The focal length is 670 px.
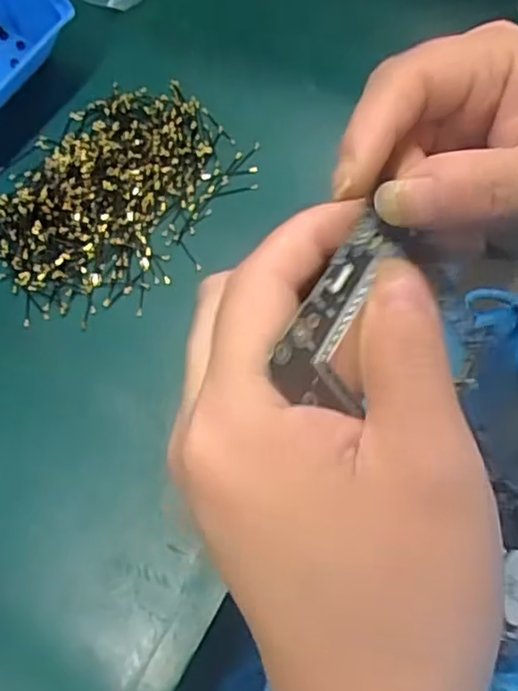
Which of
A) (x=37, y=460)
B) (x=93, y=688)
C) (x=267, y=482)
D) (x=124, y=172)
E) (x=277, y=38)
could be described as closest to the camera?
(x=267, y=482)

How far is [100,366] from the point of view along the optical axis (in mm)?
296

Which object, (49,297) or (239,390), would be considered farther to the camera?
(49,297)

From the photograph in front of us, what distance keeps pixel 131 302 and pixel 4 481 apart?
9.2 centimetres

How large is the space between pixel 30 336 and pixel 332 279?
0.624ft

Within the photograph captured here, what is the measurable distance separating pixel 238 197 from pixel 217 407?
0.201 metres

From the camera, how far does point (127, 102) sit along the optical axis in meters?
0.339

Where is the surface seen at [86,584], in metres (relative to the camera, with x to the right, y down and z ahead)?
(-0.068, 0.093, 0.270)

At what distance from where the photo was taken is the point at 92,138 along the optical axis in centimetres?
32.3

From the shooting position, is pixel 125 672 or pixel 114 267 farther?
pixel 114 267

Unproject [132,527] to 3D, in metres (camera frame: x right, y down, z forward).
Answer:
(-0.051, 0.072, 0.275)

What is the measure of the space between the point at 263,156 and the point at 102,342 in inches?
4.71

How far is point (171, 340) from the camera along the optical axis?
11.74 inches

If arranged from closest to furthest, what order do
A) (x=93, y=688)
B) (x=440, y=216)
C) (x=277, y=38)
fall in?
1. (x=440, y=216)
2. (x=93, y=688)
3. (x=277, y=38)

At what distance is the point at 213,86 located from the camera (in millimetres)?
340

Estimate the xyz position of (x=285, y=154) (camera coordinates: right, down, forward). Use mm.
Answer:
(13, -95, 327)

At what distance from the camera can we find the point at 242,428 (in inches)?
5.25

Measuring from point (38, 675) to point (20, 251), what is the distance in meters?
0.178

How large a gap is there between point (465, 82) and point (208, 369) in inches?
3.98

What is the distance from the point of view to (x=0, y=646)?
265 mm

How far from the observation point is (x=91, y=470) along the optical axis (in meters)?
0.282

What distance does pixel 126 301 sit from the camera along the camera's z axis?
30.7 cm

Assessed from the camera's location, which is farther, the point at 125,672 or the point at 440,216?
the point at 125,672
